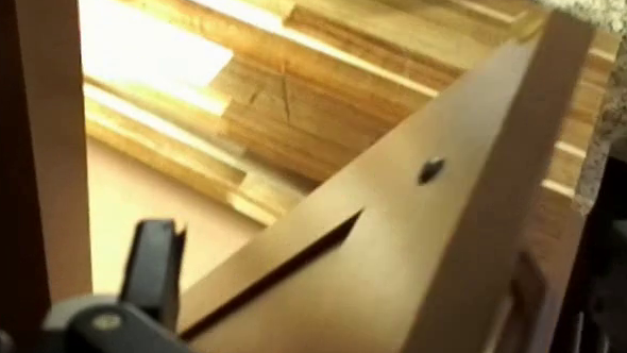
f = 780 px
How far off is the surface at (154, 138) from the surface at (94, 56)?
Approximately 0.082 m.
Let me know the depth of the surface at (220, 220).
Approximately 0.655 m.
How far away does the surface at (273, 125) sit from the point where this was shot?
Approximately 0.575 m.
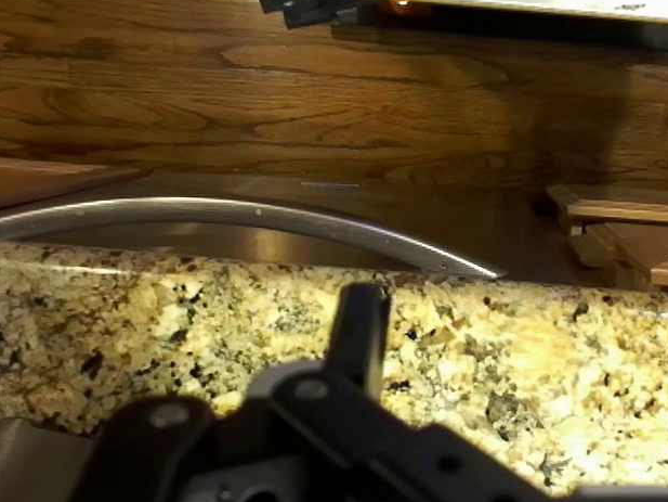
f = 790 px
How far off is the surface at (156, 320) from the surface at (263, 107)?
Approximately 1.082 m.
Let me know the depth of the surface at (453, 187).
Approximately 1.536 m.
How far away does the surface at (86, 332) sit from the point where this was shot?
Approximately 0.573 m.
